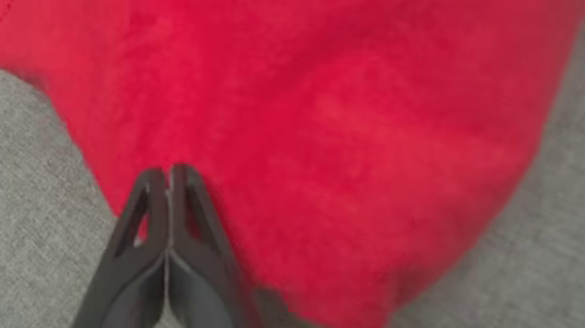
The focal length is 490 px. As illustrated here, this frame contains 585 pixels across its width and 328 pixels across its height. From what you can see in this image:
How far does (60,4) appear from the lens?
0.374 feet

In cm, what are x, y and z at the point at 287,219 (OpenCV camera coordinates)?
(-0.1, 1.0, 9.3)

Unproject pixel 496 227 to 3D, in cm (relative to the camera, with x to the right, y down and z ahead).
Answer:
(3.8, 1.2, 10.9)

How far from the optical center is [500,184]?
0.094 metres

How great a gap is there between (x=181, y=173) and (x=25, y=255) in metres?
0.068

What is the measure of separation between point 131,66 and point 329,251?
0.060 m

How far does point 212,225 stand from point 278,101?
1.25 inches

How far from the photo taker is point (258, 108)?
0.337 feet

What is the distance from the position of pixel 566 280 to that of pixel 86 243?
0.345ft

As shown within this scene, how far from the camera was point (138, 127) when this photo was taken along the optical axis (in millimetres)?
106

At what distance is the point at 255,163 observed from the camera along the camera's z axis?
9.9cm

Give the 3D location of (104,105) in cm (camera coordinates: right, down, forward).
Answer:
(-4.3, -1.4, 10.7)

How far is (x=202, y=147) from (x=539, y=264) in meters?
0.067

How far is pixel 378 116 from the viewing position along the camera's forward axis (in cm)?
9.6

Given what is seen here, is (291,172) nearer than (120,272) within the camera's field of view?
No

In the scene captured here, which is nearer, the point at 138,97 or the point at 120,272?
the point at 120,272

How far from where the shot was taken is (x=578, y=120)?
0.385 feet

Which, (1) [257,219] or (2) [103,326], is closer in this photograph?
(2) [103,326]

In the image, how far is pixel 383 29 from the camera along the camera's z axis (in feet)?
0.329

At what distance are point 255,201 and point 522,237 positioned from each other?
0.169ft

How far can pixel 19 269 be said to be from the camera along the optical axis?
4.99 inches
